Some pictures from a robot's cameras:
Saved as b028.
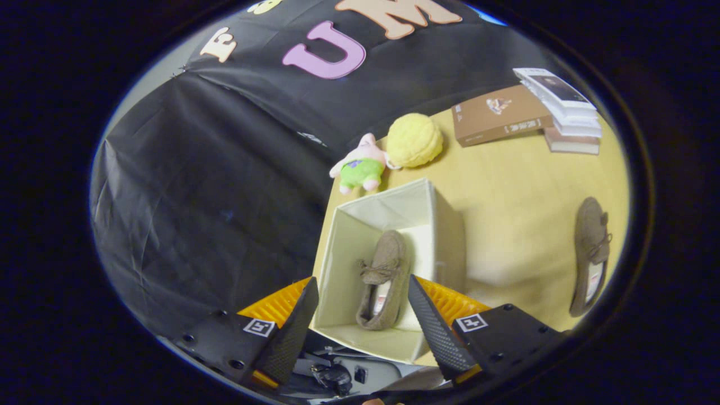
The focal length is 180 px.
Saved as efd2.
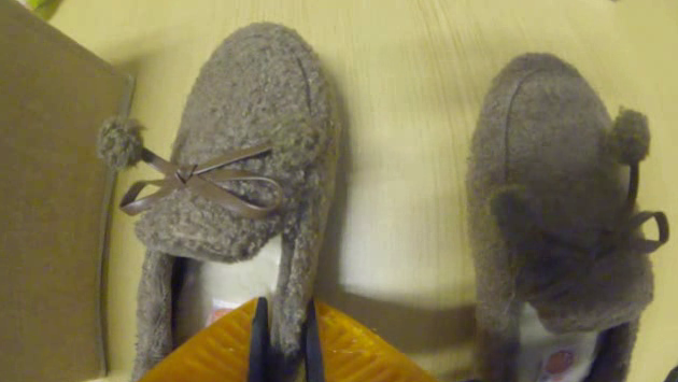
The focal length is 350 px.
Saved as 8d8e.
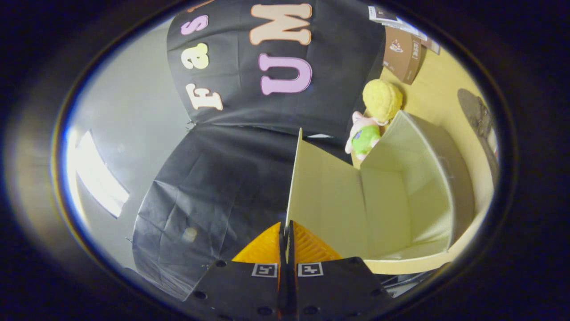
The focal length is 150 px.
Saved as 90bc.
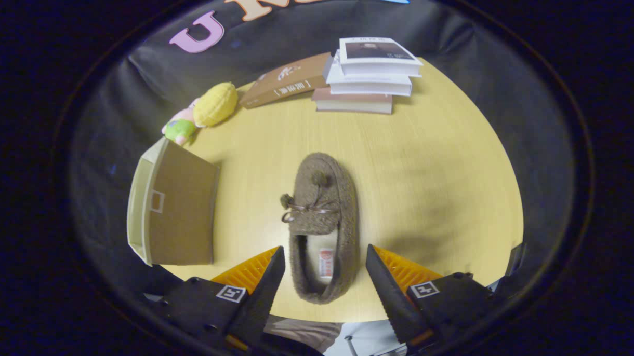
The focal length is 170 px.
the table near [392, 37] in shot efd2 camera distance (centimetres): 20.9
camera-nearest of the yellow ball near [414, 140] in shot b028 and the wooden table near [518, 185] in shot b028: wooden table
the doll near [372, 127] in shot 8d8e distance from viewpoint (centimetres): 49.8
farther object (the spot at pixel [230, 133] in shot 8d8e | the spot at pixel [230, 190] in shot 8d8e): spot at pixel [230, 133] in shot 8d8e
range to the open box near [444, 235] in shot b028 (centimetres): 22.1
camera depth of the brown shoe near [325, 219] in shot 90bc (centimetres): 18.3
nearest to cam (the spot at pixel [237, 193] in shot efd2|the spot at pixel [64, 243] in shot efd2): spot at pixel [237, 193] in shot efd2
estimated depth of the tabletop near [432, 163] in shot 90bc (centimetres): 23.5
